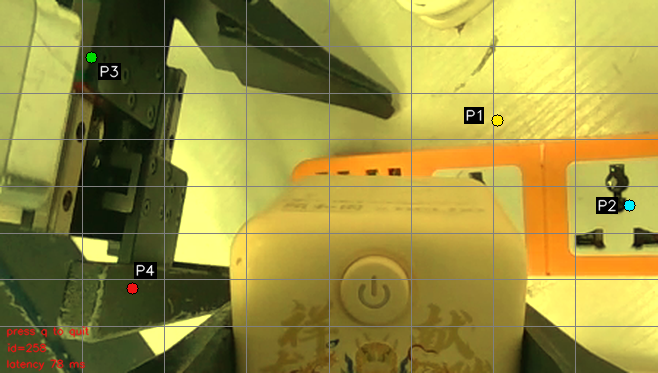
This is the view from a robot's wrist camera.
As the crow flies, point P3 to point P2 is 0.168 metres.
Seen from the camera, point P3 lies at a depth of 0.188 metres.
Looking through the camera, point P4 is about 0.187 metres away.
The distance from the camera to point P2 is 0.192 metres.
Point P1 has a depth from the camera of 0.256 metres.
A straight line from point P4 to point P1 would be 0.155 metres long.
